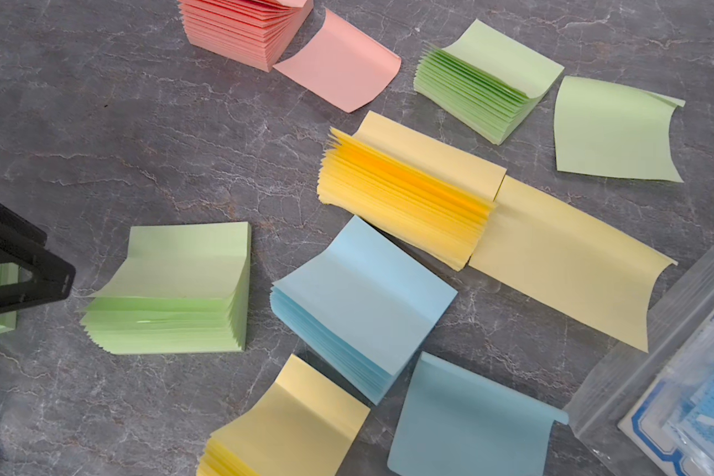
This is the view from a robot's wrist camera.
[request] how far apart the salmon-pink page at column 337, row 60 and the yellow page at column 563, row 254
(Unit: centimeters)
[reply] about 21.9 centimeters
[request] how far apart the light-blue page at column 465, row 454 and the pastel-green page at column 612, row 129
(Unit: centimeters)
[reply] about 23.9 centimeters
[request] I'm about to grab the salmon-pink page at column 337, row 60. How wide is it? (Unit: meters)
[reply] about 0.075 meters
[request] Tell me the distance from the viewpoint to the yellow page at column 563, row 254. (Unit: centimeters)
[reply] about 23.5 centimeters
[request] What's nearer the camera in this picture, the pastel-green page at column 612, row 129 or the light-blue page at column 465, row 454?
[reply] the light-blue page
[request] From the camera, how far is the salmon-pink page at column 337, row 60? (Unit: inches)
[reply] about 12.0 inches
